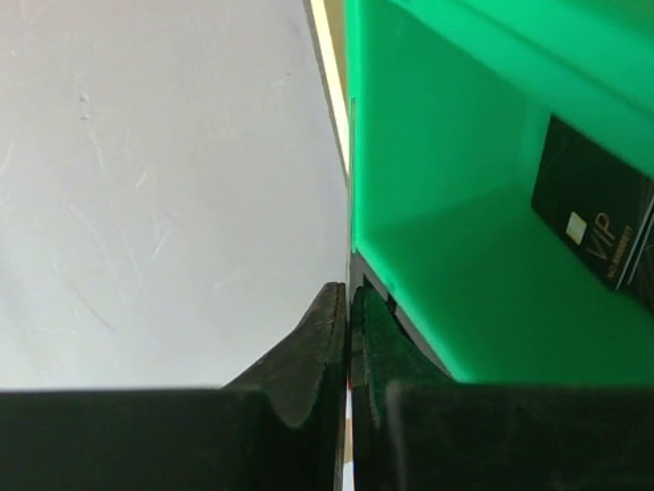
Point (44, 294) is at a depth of 0.489 metres.
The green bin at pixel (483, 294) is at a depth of 0.209 metres.
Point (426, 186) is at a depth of 0.225 metres.
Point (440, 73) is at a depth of 0.191 metres.
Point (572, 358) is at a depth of 0.186 metres.
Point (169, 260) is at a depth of 0.520 metres.
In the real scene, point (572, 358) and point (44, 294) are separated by 0.438 metres, point to point.
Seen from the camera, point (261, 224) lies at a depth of 0.539 metres.
